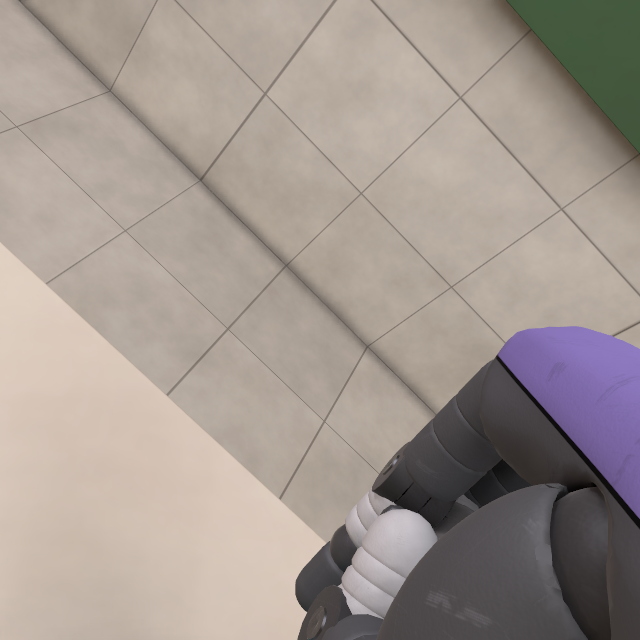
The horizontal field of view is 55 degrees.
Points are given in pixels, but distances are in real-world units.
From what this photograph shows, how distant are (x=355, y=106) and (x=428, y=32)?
0.673 ft

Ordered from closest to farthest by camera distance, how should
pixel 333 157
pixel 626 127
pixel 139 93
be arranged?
1. pixel 626 127
2. pixel 333 157
3. pixel 139 93

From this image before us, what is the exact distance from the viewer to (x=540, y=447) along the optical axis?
9.5cm

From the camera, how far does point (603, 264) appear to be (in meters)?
1.249

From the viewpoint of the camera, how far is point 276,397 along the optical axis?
1326 millimetres

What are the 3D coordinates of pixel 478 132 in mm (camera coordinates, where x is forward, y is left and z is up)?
(1205, -312, 369)

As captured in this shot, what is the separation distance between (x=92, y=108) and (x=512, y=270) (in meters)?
1.027

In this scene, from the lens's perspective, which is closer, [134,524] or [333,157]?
[134,524]

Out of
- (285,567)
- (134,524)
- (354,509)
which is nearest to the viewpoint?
(354,509)

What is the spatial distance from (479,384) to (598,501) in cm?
5.6

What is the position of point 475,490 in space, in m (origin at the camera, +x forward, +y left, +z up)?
(0.153, -0.039, -0.043)

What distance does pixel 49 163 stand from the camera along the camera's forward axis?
1265 mm

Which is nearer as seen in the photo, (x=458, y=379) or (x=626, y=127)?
(x=626, y=127)

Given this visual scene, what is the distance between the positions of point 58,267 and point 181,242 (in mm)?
300

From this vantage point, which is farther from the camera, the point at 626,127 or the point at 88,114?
the point at 88,114

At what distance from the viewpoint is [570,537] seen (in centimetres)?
7.5

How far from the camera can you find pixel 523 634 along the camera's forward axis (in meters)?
0.073

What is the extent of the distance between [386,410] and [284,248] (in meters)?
0.479

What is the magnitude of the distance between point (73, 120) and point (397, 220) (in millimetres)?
758

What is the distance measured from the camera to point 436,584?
0.082m

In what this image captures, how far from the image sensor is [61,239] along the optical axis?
1.191 m

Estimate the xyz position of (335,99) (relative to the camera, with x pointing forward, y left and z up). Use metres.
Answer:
(1.281, -0.032, 0.462)

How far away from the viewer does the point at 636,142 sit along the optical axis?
104.4 cm
